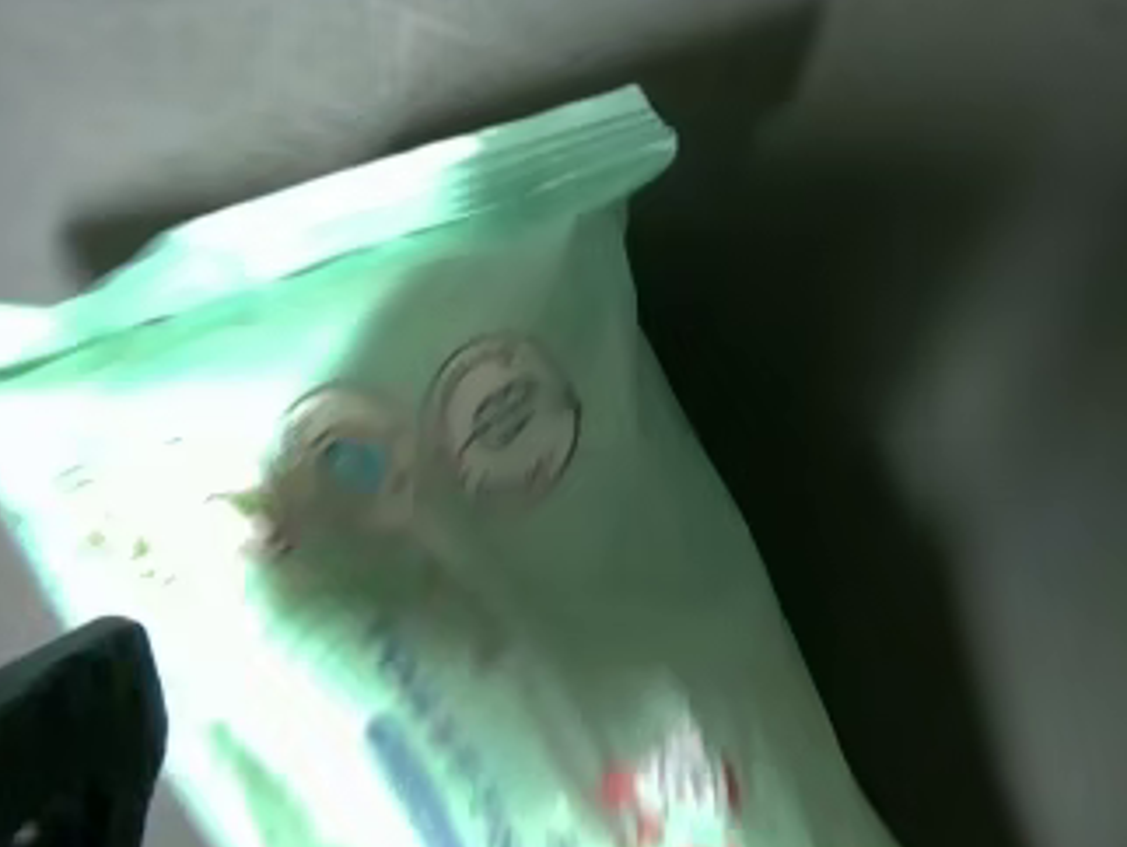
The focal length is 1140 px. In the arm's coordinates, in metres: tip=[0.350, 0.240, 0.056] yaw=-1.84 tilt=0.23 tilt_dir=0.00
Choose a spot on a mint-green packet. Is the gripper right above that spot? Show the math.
Mint-green packet: at (337, 453)
Spot straight below the gripper: (705, 577)
Error right in the image ≈ -0.032 m
Error up in the image ≈ 0.016 m
Image right, in the arm's axes = (cos(yaw), sin(yaw)) = (cos(-1.84), sin(-1.84)) = (-0.266, -0.964)
Image up, in the arm's axes = (-sin(yaw), cos(yaw)) = (0.964, -0.266)
Move = error right * image right + error up * image up = -0.032 * (-0.266, -0.964) + 0.016 * (0.964, -0.266) = (0.024, 0.027) m
Target = tip + move = (0.350, 0.240) + (0.024, 0.027) = (0.374, 0.267) m
Distance to move = sqrt(0.024^2 + 0.027^2) = 0.036 m
Lined up (within 0.02 m)? 0.036 >= 0.02, so no
